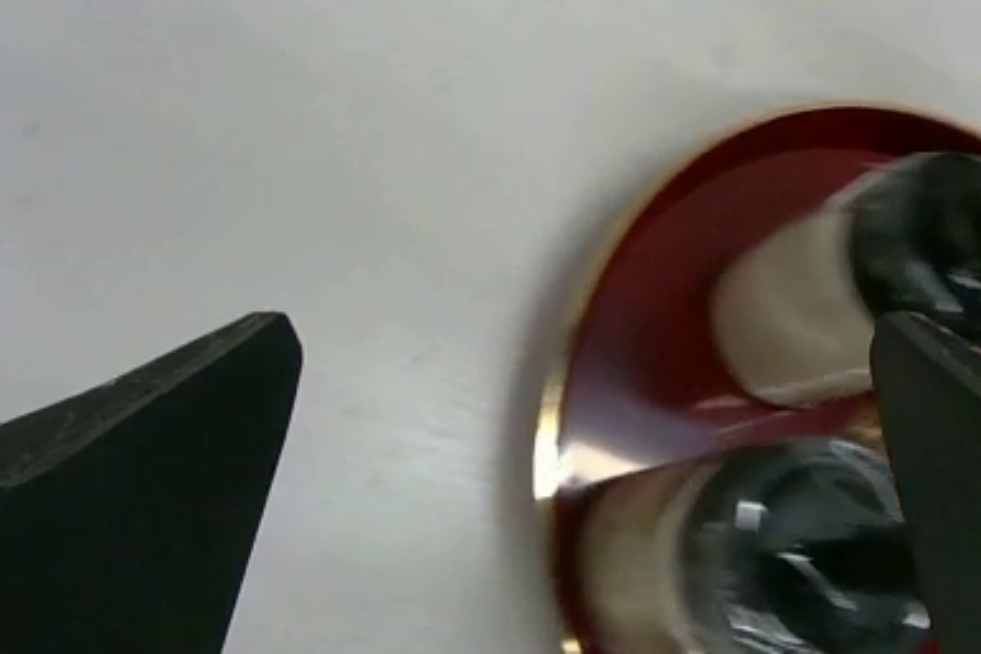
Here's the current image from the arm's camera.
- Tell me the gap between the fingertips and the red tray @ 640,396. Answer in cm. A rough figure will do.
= 21
